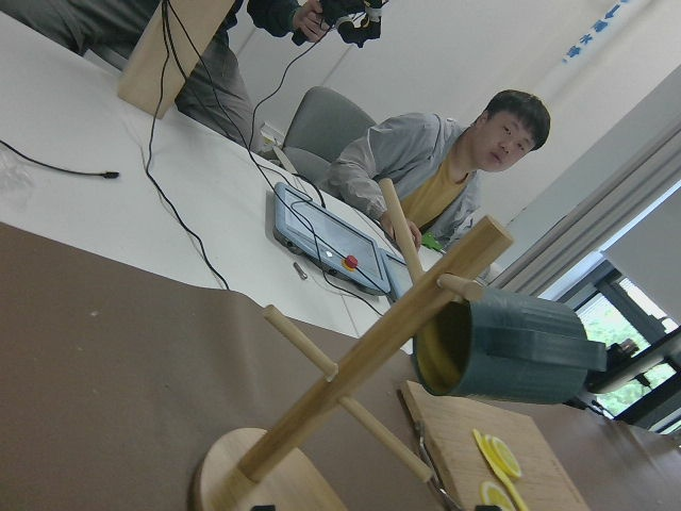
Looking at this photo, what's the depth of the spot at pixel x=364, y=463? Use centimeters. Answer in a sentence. From the viewpoint of this photo, the spot at pixel x=364, y=463 is 52.1 cm away.
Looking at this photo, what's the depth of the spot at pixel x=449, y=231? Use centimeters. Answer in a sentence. From the viewpoint of this photo, the spot at pixel x=449, y=231 is 185.9 cm away.
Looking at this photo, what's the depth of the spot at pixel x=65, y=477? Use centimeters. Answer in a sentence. From the viewpoint of this photo, the spot at pixel x=65, y=477 is 32.1 cm away.
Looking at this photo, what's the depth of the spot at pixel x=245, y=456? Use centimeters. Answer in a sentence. From the viewpoint of this photo, the spot at pixel x=245, y=456 is 40.7 cm away.
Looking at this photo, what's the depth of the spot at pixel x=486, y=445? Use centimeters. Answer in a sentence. From the viewpoint of this photo, the spot at pixel x=486, y=445 is 67.3 cm away.
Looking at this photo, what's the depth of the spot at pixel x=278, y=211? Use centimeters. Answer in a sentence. From the viewpoint of this photo, the spot at pixel x=278, y=211 is 102.5 cm away.
